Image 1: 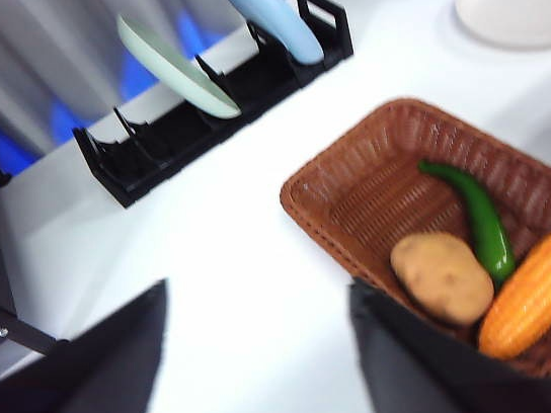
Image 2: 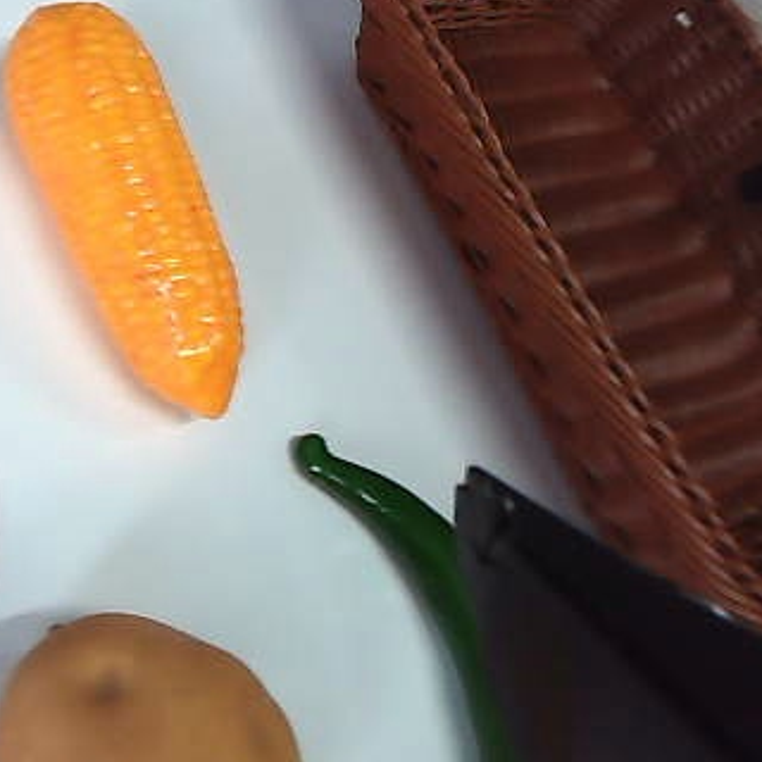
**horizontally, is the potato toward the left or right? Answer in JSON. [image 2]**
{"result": "left"}

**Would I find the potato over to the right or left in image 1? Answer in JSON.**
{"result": "right"}

